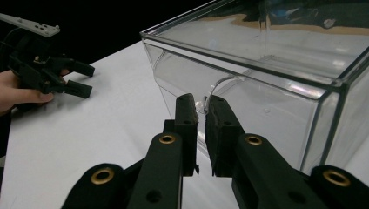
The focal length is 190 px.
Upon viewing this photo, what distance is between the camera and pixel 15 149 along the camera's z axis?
275mm

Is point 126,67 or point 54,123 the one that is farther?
point 126,67

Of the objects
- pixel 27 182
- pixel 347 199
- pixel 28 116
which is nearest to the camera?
pixel 347 199

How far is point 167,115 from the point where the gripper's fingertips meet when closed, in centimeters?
14.5

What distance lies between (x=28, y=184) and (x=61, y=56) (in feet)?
0.885

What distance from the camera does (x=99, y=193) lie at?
5.1 cm

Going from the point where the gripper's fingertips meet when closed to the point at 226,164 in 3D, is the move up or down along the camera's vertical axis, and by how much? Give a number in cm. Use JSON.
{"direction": "down", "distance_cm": 1.9}

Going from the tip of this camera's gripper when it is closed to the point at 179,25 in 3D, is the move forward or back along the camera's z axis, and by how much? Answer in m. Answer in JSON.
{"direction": "forward", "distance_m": 0.070}

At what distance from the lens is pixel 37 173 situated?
22.7 centimetres

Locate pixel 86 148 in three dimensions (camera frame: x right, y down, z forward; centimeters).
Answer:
(-12.5, 5.6, 24.0)

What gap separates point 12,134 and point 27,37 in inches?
6.29

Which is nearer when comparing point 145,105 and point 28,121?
point 145,105

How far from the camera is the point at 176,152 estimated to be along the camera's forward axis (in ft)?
0.212

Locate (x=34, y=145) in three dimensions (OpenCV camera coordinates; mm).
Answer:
(-216, 60, 271)

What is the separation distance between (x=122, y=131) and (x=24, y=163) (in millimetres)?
135

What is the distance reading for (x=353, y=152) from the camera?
149 mm

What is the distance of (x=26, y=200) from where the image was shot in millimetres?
199

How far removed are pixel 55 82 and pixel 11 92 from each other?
6.7 cm

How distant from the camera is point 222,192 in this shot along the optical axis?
158 millimetres

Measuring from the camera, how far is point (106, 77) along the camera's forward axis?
39.7 centimetres

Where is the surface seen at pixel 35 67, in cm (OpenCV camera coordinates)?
(-24.1, -6.0, 30.4)

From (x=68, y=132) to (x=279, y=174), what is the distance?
298mm

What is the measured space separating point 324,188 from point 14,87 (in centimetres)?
42.2

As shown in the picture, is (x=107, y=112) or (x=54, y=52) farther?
(x=54, y=52)

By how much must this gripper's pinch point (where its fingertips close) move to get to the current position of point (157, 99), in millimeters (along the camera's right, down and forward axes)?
(-49, -13, 175)

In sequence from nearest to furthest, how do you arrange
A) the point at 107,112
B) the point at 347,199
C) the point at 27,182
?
the point at 347,199 < the point at 27,182 < the point at 107,112

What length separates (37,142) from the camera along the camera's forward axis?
27.6cm
